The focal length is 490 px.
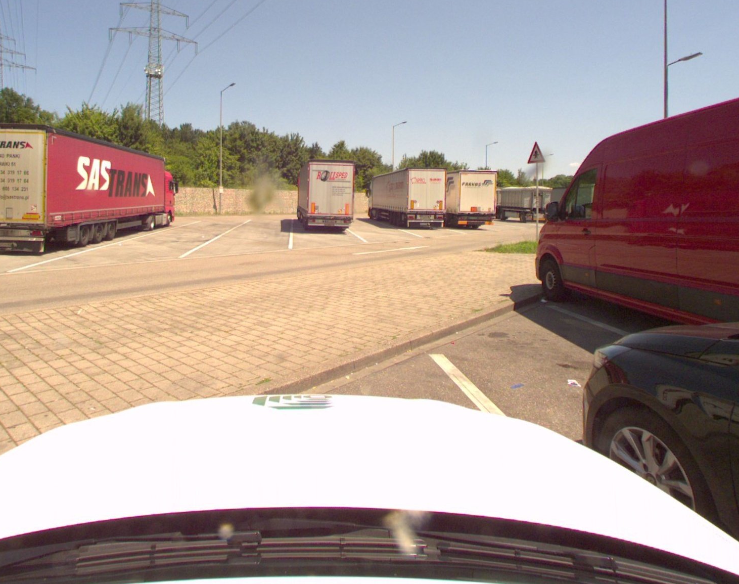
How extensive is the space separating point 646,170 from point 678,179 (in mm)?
534

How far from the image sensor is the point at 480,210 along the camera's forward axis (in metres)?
34.1

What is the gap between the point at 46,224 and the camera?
13.5 meters

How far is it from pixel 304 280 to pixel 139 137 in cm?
4021

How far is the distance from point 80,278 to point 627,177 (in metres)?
10.2

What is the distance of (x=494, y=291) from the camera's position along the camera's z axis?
29.3 ft

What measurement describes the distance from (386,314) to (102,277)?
22.8ft

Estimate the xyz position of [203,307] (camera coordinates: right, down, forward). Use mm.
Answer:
(-2358, 236, 6746)

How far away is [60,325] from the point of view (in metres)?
5.44

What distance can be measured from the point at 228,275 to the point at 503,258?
742cm

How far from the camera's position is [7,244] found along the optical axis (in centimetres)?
1356

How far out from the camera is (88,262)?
13.0 metres

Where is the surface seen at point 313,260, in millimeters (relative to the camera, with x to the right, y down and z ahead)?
(-1698, -903, 14301)

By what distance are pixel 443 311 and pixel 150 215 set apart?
21687 mm

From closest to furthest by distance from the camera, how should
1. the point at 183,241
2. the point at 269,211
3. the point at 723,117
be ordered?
the point at 723,117, the point at 183,241, the point at 269,211

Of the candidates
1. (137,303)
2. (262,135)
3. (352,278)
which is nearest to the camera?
(137,303)

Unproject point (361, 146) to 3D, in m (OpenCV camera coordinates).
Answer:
(-1.42, -21.31, 71.90)

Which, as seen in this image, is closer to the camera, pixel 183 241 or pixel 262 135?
pixel 183 241

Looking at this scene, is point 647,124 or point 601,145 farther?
point 601,145

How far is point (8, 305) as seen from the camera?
23.0 feet

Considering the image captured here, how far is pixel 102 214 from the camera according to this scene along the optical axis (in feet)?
57.9

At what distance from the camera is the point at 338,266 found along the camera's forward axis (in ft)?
41.7
